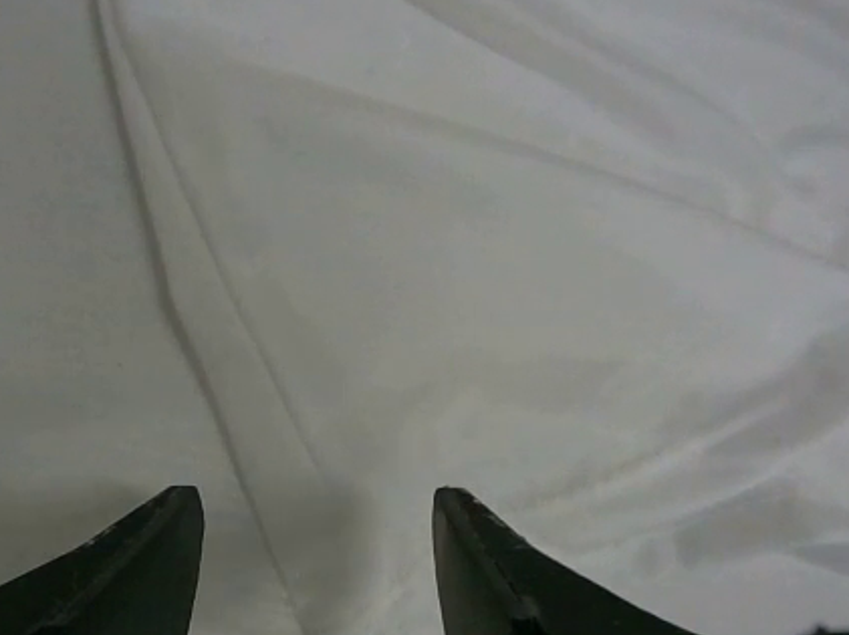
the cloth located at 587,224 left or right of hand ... right
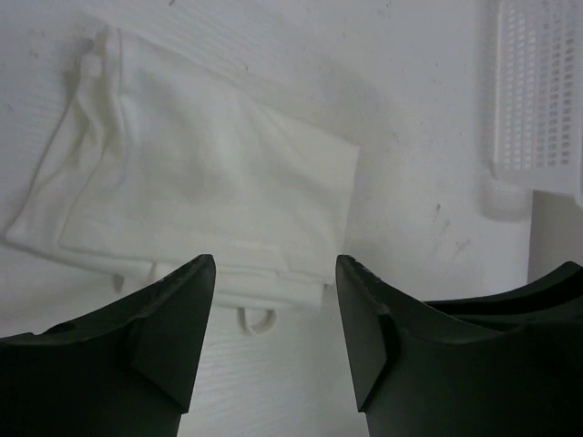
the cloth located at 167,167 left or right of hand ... left
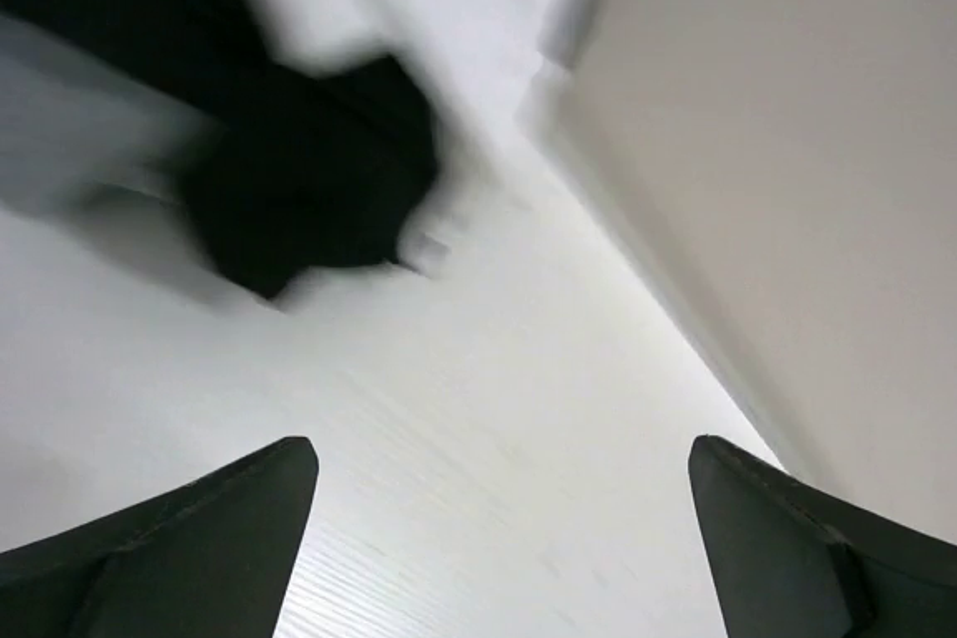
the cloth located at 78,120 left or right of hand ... left
